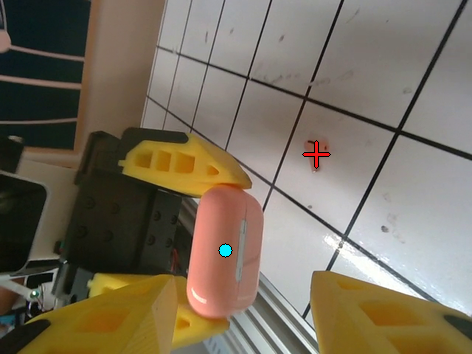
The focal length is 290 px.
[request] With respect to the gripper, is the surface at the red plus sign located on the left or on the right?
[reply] Right
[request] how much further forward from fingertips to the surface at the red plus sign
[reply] 0.190 meters
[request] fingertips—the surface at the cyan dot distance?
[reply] 0.029 meters
